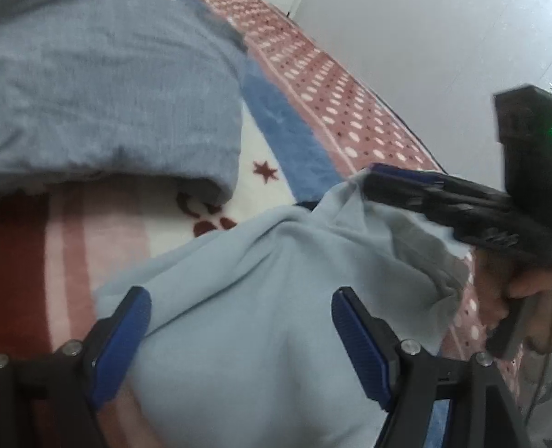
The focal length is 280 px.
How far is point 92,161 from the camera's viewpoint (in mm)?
132

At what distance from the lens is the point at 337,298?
4.44 inches

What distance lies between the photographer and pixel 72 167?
127mm

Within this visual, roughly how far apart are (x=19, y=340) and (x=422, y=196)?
0.251m

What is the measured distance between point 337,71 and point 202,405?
2.142 feet

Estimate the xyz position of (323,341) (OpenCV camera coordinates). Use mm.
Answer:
(30, 72, 161)

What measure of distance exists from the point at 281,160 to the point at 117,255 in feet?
0.605

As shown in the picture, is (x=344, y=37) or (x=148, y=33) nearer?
(x=148, y=33)

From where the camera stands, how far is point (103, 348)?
66 millimetres

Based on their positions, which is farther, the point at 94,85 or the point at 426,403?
the point at 94,85

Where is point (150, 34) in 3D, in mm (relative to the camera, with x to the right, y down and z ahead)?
(-92, -146, 164)

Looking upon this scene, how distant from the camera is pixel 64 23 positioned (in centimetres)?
12.4

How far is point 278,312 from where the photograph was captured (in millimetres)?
162

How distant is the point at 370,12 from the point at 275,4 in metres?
0.971

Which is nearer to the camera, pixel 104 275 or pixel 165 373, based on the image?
pixel 165 373

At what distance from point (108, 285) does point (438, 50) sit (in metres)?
1.999

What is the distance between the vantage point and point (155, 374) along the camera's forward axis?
10.8 centimetres

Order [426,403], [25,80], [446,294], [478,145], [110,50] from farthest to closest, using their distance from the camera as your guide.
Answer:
[478,145]
[446,294]
[110,50]
[25,80]
[426,403]

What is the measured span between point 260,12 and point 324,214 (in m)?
0.770

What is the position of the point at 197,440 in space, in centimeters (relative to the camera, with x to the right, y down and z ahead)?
(-3.5, 10.9, 10.5)

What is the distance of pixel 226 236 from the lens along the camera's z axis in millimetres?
164

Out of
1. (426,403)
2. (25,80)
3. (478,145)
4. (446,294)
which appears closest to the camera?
(426,403)

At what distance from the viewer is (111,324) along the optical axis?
3.05 inches
